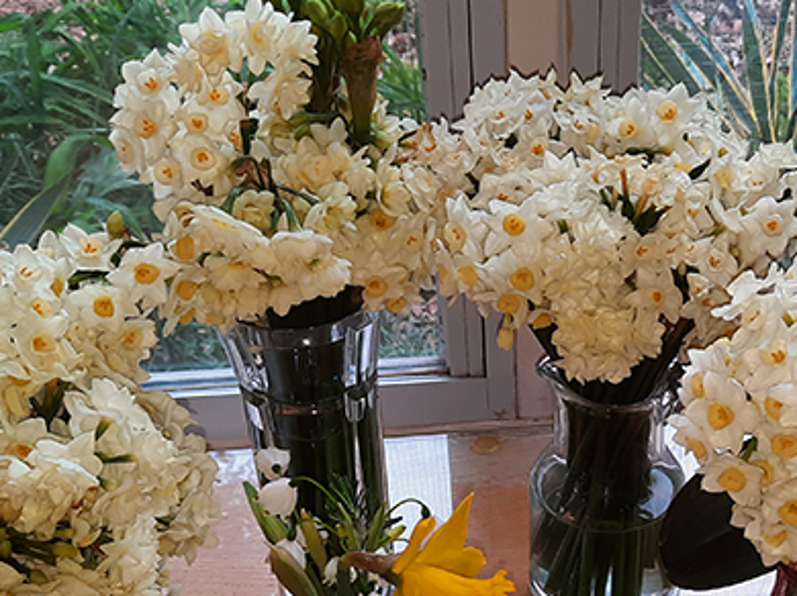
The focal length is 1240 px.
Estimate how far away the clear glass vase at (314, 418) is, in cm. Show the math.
Edge pixels: (368, 312), (370, 510)
Actual size ≈ 14.6 cm
Size in pixels = √((370 − 368)² + (510 − 312)²) = 198 px
Depth = focal length × actual size ÷ size in pixels = 1240 × 14.6 ÷ 198 = 91.4 cm
